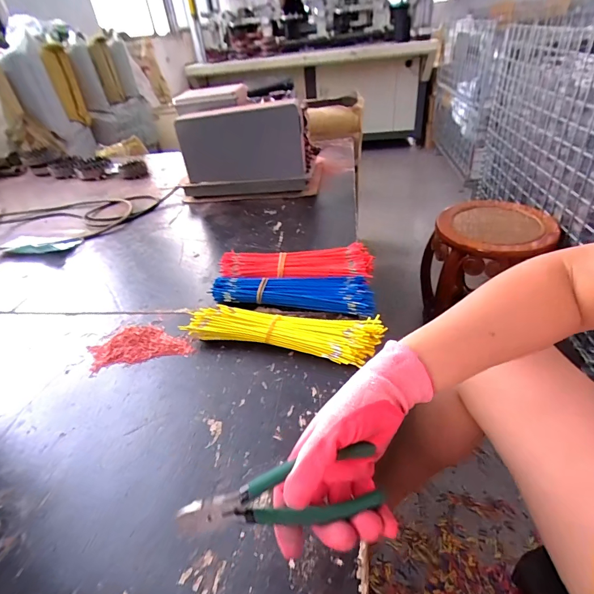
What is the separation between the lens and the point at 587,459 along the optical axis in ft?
1.23

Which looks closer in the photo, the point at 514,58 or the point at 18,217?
the point at 18,217

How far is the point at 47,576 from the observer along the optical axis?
12.42 inches

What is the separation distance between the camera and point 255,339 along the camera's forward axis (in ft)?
1.62

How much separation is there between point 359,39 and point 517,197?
1.70m

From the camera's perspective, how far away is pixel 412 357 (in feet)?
0.97

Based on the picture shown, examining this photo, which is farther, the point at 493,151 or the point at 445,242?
the point at 493,151

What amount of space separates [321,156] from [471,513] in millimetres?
999

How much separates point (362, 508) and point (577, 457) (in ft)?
0.88

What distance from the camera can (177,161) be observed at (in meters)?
1.14

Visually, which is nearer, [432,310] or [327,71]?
[432,310]

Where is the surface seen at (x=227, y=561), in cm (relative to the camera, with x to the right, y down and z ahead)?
(-5.9, 22.2, 30.7)

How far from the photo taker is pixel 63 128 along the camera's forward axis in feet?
5.85

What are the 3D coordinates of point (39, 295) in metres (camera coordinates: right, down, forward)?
(-0.469, -0.004, 0.667)

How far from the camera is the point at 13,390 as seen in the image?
49.1cm

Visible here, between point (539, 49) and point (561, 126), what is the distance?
30.6 cm

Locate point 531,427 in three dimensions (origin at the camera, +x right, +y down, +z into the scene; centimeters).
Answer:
(25.6, 14.2, 40.0)

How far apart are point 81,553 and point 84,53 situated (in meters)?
2.43

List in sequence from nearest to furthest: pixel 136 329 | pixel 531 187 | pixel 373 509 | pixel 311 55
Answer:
pixel 373 509, pixel 136 329, pixel 531 187, pixel 311 55

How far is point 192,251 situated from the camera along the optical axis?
74.0 cm

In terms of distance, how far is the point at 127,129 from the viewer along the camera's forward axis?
2165 millimetres

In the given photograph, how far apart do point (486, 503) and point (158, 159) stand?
132.0 cm

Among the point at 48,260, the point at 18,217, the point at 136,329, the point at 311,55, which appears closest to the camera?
the point at 136,329
